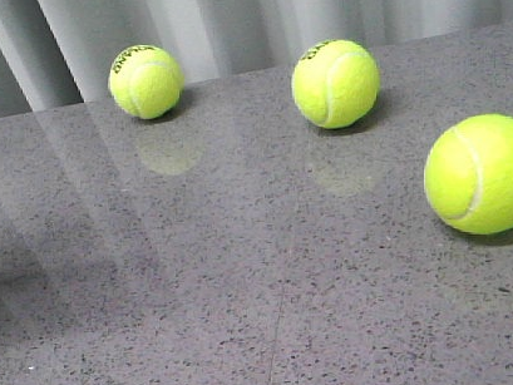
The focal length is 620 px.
How wide does the yellow-green Wilson ball located at (335, 78) measure? Roughly is fine. Answer: 6 centimetres.
Need to know the nearer one: the tennis ball located at (488, 166) or the yellow-green Wilson ball located at (335, 78). Answer: The tennis ball.
